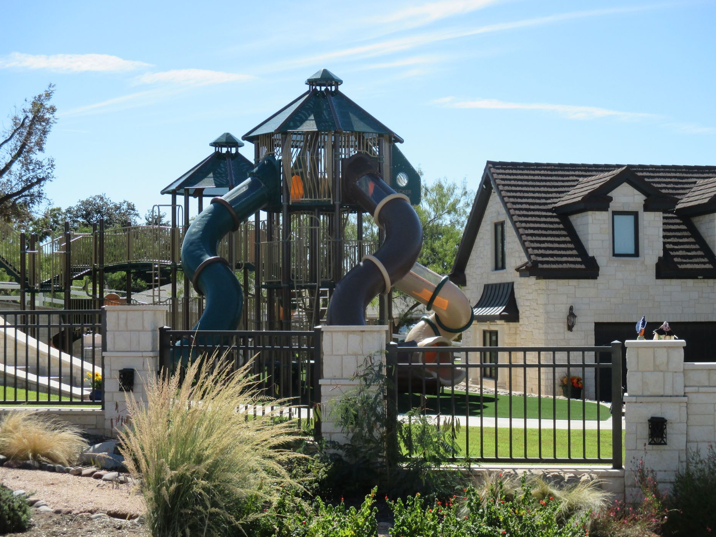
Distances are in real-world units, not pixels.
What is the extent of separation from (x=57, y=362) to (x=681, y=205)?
17.8 metres

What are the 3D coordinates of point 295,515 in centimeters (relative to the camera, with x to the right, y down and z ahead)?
(-54, 216, 668)

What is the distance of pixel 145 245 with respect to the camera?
2276 cm

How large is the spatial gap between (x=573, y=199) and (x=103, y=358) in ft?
48.4

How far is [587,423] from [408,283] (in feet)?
19.1

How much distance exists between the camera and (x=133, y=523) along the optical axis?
706 cm

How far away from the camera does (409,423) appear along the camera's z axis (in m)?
8.49

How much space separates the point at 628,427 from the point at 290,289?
1025 cm

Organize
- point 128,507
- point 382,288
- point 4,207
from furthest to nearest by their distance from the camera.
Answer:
point 4,207 > point 382,288 > point 128,507

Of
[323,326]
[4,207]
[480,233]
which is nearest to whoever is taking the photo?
[323,326]

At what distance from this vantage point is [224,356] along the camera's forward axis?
330 inches

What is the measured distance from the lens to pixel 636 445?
341 inches

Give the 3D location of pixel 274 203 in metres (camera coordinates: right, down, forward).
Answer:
(-1.97, -1.53, 18.20)

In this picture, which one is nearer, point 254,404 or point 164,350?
point 254,404

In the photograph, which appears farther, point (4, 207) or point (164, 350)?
point (4, 207)

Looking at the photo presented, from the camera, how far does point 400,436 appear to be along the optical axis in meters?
8.57

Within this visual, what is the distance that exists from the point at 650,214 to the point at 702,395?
13209 mm

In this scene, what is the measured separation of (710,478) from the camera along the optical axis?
8294mm

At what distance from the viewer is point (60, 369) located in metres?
10.8

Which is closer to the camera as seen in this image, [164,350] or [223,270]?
[164,350]

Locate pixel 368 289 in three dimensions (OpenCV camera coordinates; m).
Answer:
(0.21, 0.42, 15.12)

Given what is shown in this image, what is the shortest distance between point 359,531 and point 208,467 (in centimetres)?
136

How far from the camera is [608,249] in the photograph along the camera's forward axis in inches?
818
